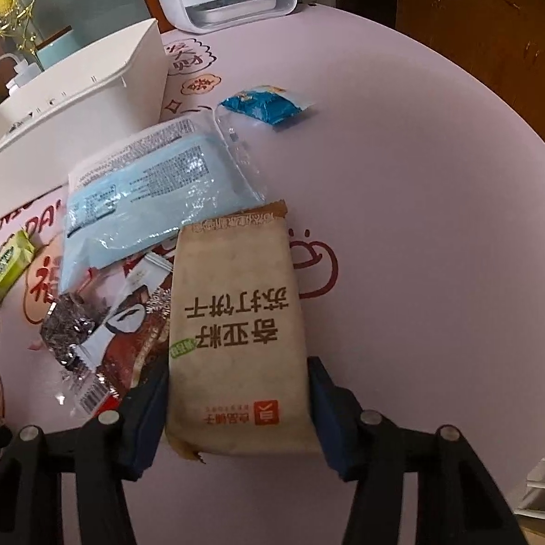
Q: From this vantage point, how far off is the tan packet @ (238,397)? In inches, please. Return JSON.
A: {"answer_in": 3.9}
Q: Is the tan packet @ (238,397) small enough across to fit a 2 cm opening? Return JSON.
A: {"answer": false}
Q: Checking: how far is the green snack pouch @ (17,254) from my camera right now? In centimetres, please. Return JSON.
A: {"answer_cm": 19.3}
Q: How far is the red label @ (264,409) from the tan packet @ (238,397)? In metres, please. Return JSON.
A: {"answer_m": 0.011}
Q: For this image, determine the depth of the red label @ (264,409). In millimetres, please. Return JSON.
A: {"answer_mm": 96}
